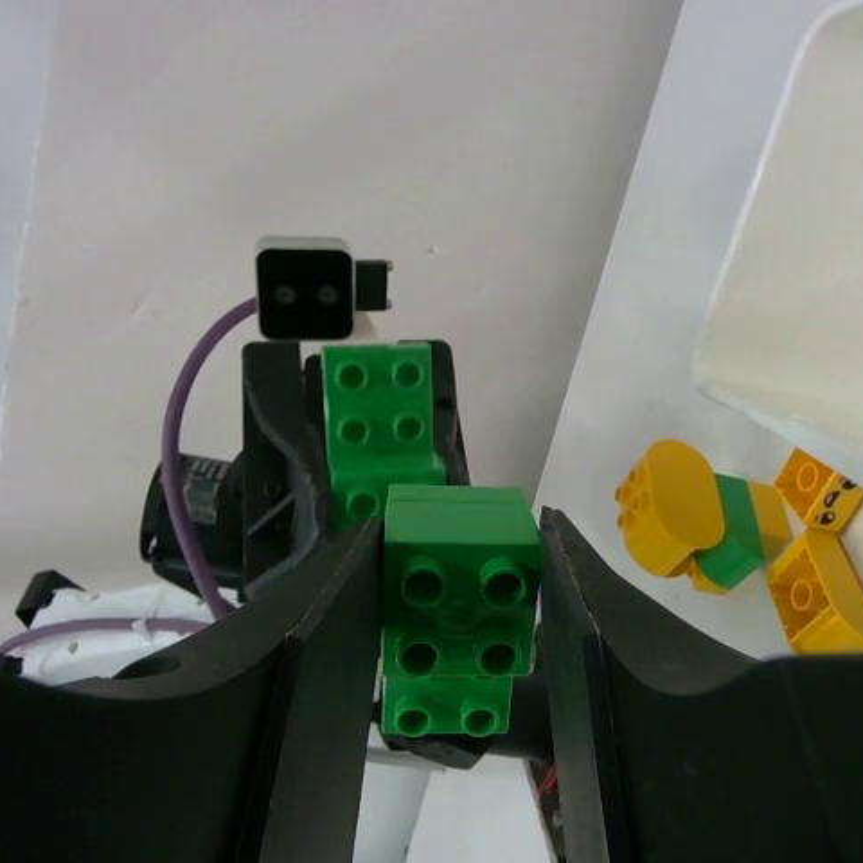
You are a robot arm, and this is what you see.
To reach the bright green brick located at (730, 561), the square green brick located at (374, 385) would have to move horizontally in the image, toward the right.
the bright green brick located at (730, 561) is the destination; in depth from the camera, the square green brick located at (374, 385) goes farther
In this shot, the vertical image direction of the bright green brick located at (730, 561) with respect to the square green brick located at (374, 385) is down.
